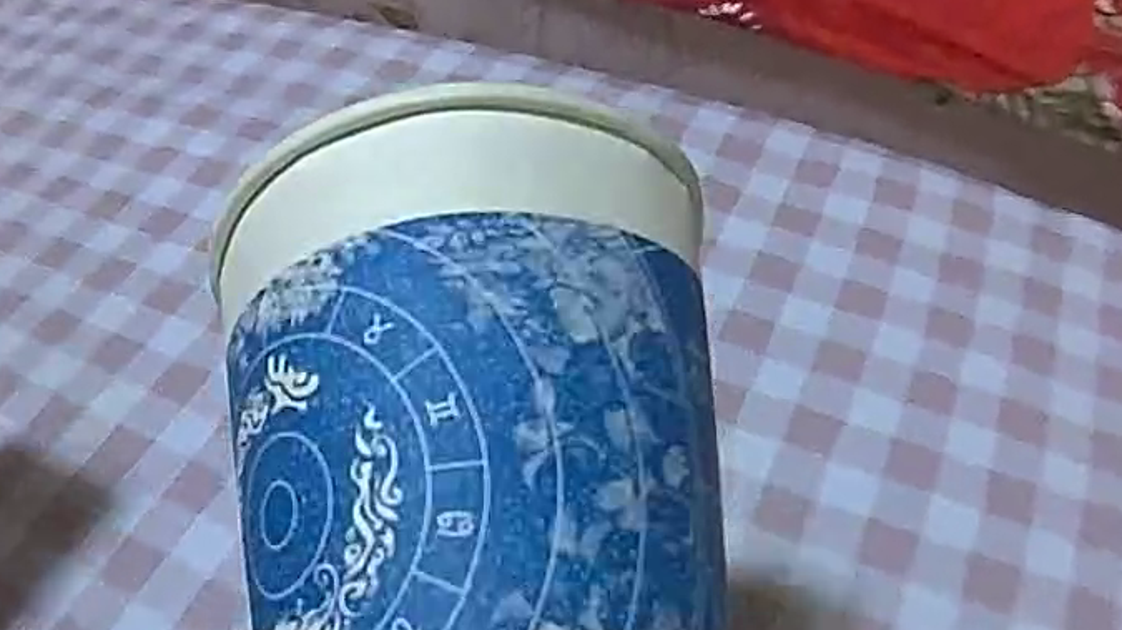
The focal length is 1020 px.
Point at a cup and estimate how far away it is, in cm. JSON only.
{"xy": [472, 414], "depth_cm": 10.2}
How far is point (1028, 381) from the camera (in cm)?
27.3
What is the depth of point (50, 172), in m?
0.377
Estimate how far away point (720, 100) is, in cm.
39.4
